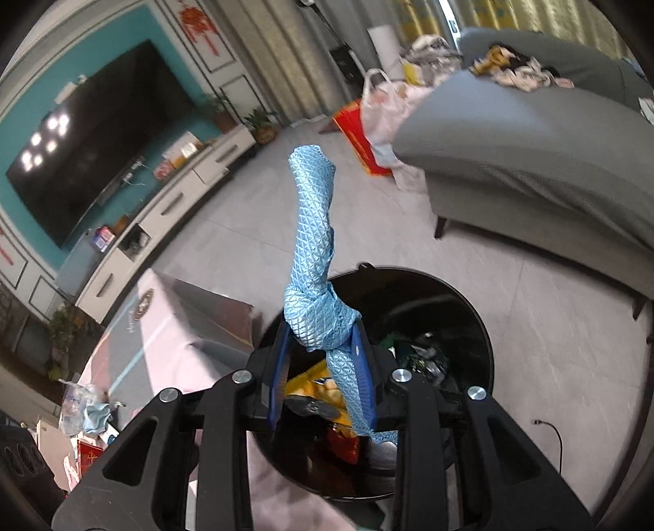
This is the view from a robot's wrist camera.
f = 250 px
depth reading for the floor mat seen at (x=172, y=326): 348 millimeters
more distant: the black trash bin seen at (x=470, y=310) or the TV cabinet seen at (x=176, y=204): The TV cabinet
the yellow wrapper seen at (x=315, y=384) observed depth: 266 millimeters
